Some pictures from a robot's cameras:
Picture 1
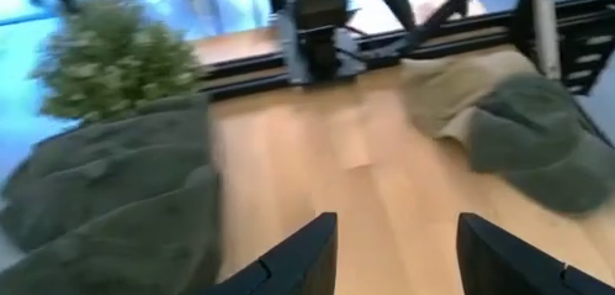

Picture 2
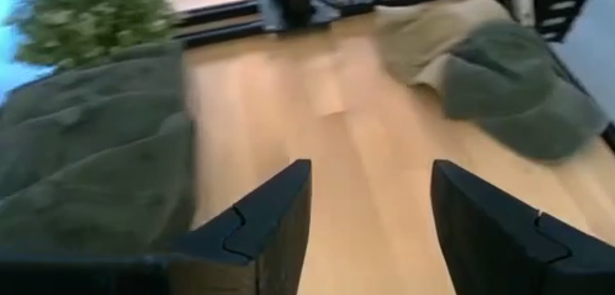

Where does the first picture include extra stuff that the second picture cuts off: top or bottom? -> top
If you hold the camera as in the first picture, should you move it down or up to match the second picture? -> down
